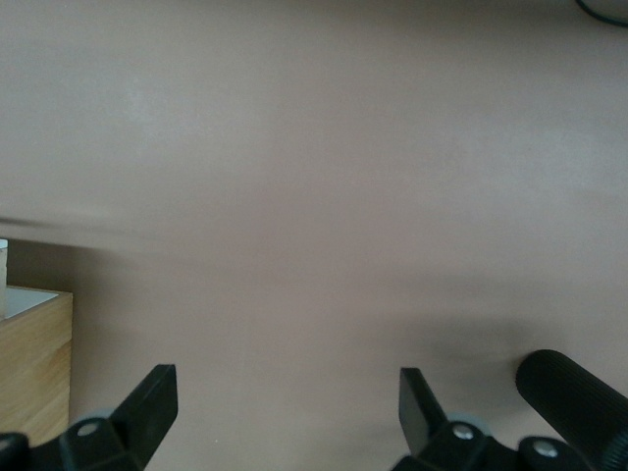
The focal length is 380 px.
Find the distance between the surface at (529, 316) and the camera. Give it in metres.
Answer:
0.590 m
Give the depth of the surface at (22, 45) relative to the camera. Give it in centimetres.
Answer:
51.2 cm
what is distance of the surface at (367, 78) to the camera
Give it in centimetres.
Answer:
52.8 cm
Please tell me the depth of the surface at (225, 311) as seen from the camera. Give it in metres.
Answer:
0.577 m
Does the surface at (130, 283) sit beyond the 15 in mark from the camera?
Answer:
yep
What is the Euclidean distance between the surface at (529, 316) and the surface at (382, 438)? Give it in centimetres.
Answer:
30.6 cm
